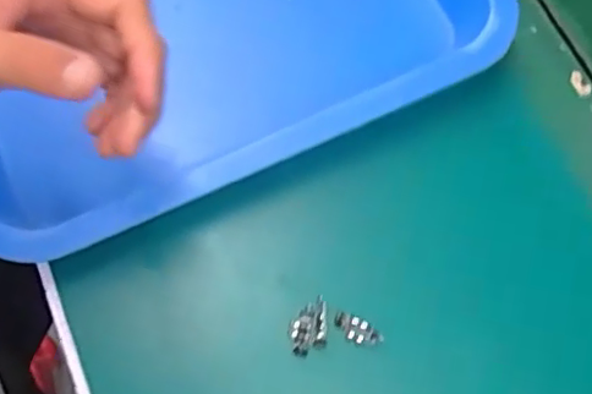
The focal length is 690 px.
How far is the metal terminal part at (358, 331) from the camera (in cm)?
37.3
